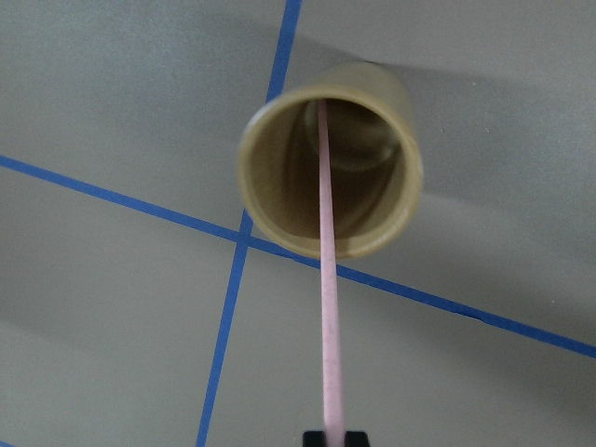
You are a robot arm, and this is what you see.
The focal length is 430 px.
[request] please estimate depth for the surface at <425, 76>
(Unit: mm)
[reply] 278 millimetres
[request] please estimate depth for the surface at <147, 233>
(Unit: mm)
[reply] 370 millimetres
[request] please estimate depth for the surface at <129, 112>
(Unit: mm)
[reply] 329 millimetres
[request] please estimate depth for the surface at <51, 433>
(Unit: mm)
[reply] 513 millimetres
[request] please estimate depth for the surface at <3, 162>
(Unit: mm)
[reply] 370 millimetres
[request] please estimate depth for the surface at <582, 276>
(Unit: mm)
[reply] 310 millimetres
